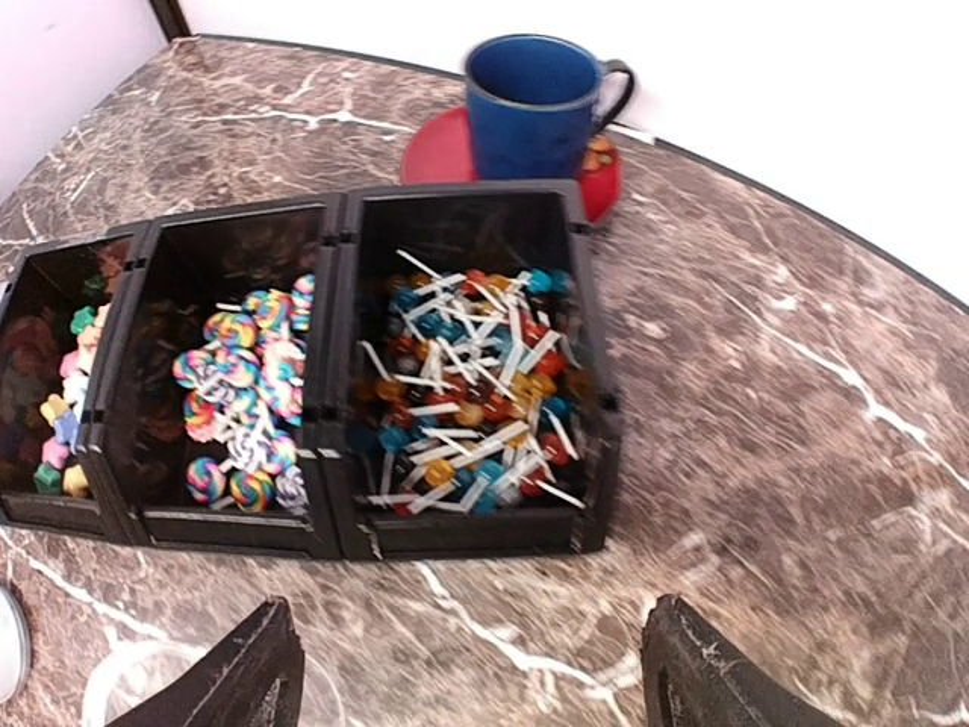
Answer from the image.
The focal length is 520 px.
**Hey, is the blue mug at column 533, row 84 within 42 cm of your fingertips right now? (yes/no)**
yes

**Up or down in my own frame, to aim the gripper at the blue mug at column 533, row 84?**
up

